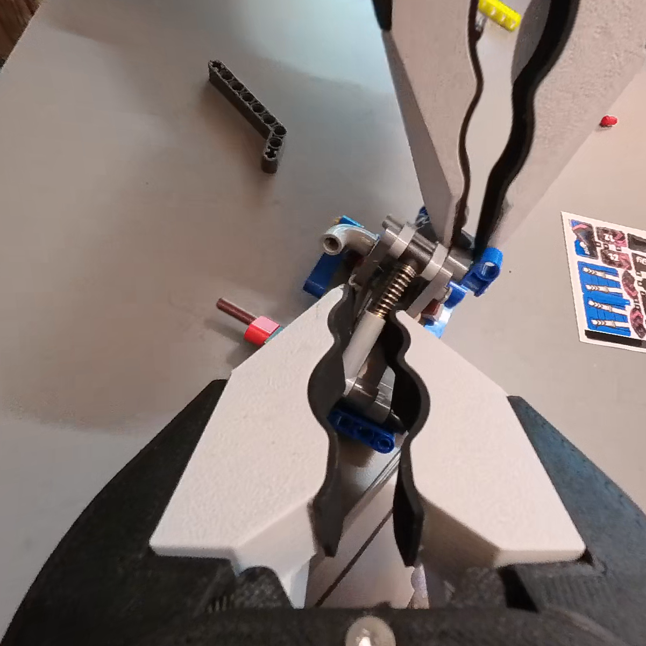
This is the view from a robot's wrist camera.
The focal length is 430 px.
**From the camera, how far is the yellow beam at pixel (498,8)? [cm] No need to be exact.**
29

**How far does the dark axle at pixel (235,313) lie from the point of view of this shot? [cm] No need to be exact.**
17

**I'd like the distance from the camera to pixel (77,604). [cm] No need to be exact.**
6

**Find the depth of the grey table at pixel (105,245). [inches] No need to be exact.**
7

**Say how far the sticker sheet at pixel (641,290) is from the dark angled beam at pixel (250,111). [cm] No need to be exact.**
22

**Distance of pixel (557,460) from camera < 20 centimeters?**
yes

